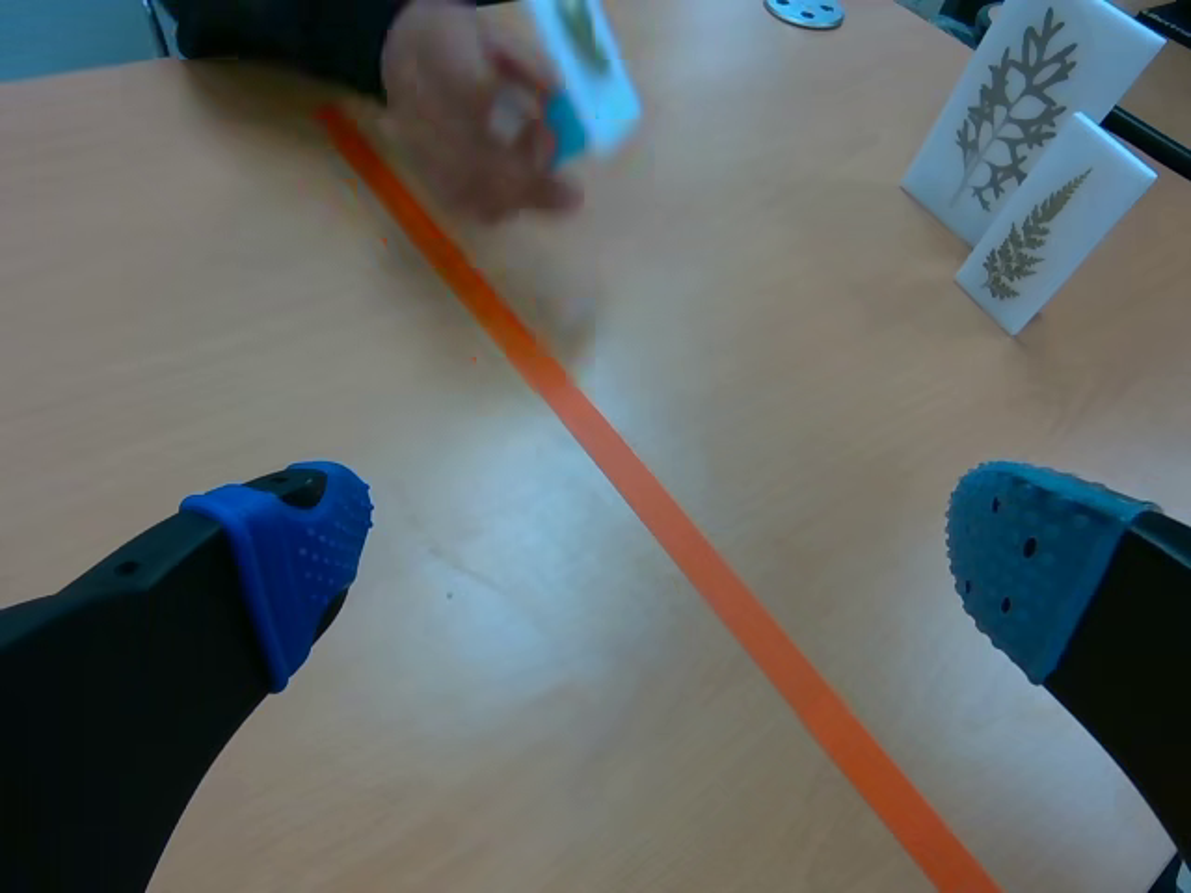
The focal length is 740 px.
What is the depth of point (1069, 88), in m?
0.411
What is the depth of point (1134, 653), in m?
0.080
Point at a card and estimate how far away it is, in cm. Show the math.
Position in the image: (1085, 181)
Endpoints: (1013, 195), (1086, 256)
Apparent span = sqrt((1086 - 1013)^2 + (256 - 195)^2) = 95 px
True span ≈ 5.3 cm
Distance from the camera = focal length * true span / apparent span = 740 * 5.3 / 95 = 41.3 cm
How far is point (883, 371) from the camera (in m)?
0.400
